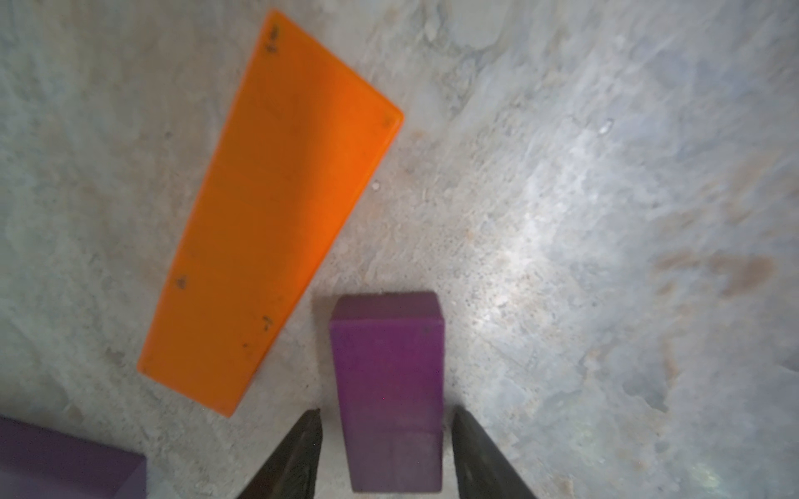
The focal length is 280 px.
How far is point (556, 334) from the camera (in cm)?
8.1
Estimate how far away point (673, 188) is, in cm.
6.7
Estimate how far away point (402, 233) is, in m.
0.07
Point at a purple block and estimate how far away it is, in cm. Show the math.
Location: (403, 442)
Edge pixels: (338, 392), (442, 392)
Size in the image = 442 - 338 = 104 px
Physical size ≈ 2.8 cm
Distance from the camera = focal length · physical size / size in the image = 280 · 2.8 / 104 = 7.5 cm
